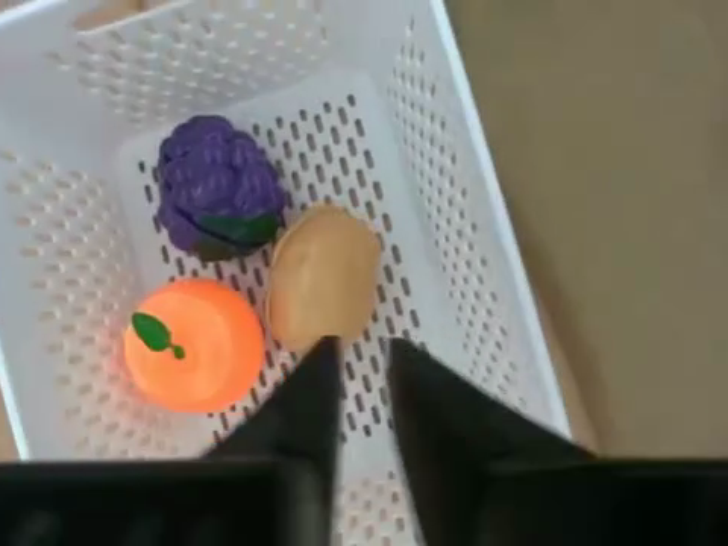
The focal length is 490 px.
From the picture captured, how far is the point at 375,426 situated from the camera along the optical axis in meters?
0.212

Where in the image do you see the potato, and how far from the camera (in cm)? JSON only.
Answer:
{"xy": [322, 279], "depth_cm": 17.2}

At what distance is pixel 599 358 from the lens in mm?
211

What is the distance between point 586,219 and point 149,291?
0.619 ft

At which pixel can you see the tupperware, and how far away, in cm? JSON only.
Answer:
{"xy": [472, 288], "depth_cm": 15.9}

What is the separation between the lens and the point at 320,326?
17.4 centimetres

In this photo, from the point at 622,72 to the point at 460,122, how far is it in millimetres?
125

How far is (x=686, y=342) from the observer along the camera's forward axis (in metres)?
0.209

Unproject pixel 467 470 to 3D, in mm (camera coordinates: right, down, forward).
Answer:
(13, 25, 64)

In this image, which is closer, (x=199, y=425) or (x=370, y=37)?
(x=370, y=37)

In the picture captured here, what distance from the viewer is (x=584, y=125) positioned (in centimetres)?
21.1

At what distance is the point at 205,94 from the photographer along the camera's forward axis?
0.202 metres

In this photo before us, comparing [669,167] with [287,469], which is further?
[669,167]

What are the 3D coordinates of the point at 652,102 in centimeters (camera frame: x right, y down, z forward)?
(11.9, -7.1, 21.3)

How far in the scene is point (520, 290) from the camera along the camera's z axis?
12.6 centimetres

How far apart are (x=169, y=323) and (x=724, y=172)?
229mm

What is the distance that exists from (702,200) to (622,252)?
0.130ft

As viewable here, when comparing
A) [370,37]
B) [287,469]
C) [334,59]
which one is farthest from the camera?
[334,59]

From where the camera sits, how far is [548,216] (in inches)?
8.25
